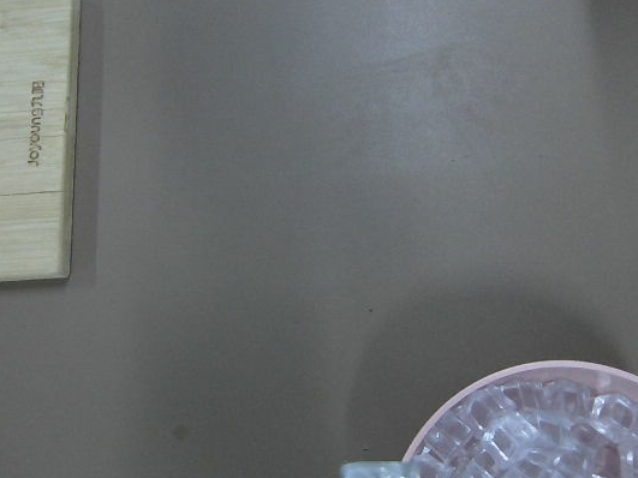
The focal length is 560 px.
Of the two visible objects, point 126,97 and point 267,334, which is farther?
point 126,97

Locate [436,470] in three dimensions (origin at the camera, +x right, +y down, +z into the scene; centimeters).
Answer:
(6.9, 13.5, 32.5)

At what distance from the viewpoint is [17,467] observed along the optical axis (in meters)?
0.412

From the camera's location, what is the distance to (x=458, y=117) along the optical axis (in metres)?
0.427

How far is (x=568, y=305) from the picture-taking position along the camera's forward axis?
39.7 centimetres

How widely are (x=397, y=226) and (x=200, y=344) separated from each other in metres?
0.171

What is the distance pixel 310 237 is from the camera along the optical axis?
422 mm

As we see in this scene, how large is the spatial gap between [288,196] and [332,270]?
0.219ft

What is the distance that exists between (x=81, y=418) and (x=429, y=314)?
0.871 feet

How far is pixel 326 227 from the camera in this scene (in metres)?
0.422

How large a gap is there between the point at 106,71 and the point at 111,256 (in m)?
0.155

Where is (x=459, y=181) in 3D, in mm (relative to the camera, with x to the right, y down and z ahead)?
(107, -43, 419)

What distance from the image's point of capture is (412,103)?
1.419ft

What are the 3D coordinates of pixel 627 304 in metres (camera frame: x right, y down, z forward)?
(0.221, 0.047, 0.393)

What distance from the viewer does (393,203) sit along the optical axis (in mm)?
421

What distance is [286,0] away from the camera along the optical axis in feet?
1.498

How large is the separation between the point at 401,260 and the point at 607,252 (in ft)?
0.490

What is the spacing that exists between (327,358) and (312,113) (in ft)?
0.622

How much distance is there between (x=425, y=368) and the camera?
0.398 meters

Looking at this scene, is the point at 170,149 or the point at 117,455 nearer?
the point at 117,455

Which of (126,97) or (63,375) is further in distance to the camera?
(126,97)
